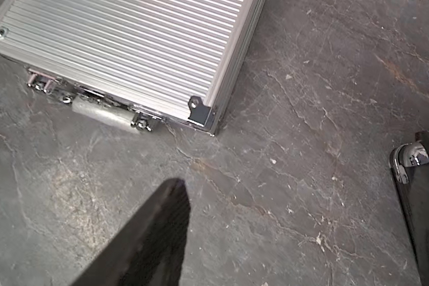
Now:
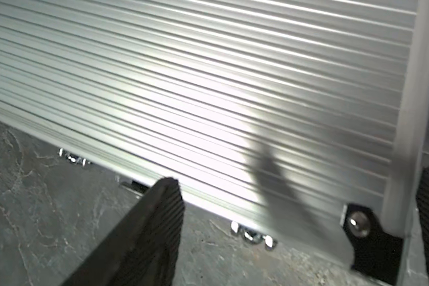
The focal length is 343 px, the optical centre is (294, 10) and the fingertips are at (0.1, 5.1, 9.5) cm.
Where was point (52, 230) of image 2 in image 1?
[49, 152]
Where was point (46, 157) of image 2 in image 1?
[56, 103]
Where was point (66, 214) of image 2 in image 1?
[65, 142]
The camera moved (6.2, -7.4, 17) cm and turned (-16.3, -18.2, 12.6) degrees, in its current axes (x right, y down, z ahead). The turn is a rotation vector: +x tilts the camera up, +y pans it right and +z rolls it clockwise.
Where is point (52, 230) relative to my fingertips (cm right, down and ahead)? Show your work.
Match in image 1: (49, 152)
Lens distortion: small
Without the rotation = (49, 152) rotated by (16.3, 18.2, -12.6) degrees = (217, 65)
Disparity in x = 217 - 52 = 165 px
Pixels from centre = 217 - 294 = -77 px
Depth = (focal length * move right - pixels from centre * move ahead) / disparity = (343 * 6.2 - (-77) * 17) / 165 = (2126.6 - (-1309)) / 165 = 3435.6 / 165 = 20.8 cm
Right of the camera ~ -14.7 cm
Down from the camera ~ 12.5 cm
Offset = (right, down, depth) - fingertips = (-14.7, 12.5, 20.8) - (0.1, 5.1, 9.5) = (-14.8, 7.4, 11.3) cm
Between the fingers? no
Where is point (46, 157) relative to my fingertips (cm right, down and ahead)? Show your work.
Match in image 1: (56, 103)
Lens distortion: small
Without the rotation = (56, 103) rotated by (16.3, 18.2, -12.6) degrees = (209, 28)
Disparity in x = 209 - 46 = 163 px
Pixels from centre = 209 - 294 = -85 px
Depth = (focal length * move right - pixels from centre * move ahead) / disparity = (343 * 6.2 - (-85) * 17) / 163 = (2126.6 - (-1445)) / 163 = 3571.6 / 163 = 21.9 cm
Right of the camera ~ -15.9 cm
Down from the camera ~ 8.8 cm
Offset = (right, down, depth) - fingertips = (-15.9, 8.8, 21.9) - (0.1, 5.1, 9.5) = (-16.0, 3.7, 12.4) cm
Between the fingers? no
